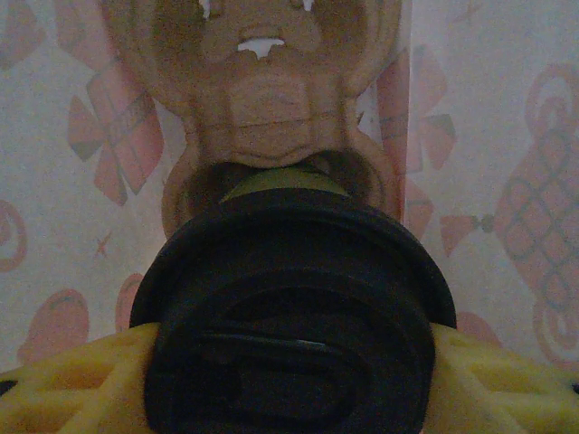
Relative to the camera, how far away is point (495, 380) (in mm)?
70

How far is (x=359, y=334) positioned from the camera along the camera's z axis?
7.2cm

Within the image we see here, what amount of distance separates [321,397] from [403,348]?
2.1 cm

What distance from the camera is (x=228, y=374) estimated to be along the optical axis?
7.4cm

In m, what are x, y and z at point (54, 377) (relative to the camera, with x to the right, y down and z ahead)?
(-0.043, 0.030, 0.066)

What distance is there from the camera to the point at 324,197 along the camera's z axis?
0.081 m

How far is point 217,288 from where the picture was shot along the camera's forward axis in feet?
0.226

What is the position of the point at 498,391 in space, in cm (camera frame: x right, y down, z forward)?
(4.1, 3.4, 6.8)

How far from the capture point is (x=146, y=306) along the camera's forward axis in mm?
86

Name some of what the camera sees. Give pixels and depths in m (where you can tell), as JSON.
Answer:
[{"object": "brown cardboard carrier", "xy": [272, 99]}, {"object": "takeout coffee", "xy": [289, 308], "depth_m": 0.071}]

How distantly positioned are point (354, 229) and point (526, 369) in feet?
0.141

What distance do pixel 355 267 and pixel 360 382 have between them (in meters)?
0.025

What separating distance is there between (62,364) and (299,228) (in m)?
0.055

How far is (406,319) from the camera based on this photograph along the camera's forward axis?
7.1 cm

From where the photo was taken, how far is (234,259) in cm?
7.4
